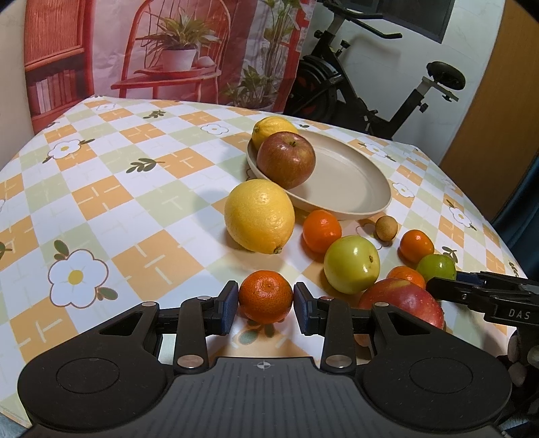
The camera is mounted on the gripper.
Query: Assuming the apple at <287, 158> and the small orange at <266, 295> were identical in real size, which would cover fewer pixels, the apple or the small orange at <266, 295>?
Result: the apple
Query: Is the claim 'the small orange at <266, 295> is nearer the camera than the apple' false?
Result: no
